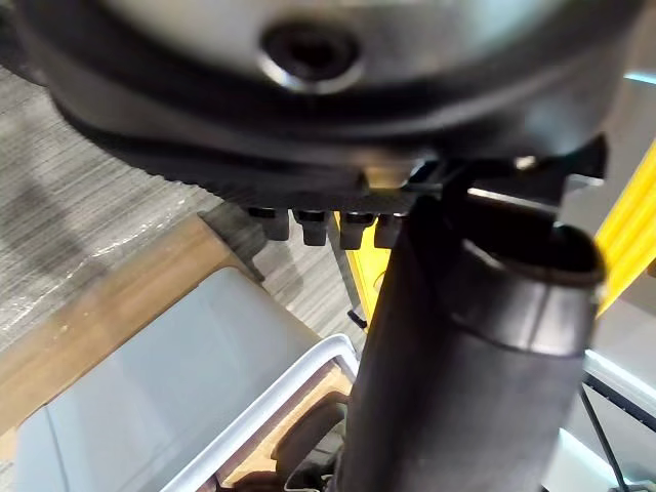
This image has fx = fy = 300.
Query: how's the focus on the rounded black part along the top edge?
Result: It's soft and blurry.
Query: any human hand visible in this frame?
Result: No, there's no hand in view.
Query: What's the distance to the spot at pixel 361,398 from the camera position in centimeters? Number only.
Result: 7.0
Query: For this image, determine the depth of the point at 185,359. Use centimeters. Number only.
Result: 54.0
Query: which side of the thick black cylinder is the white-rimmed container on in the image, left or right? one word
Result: Left
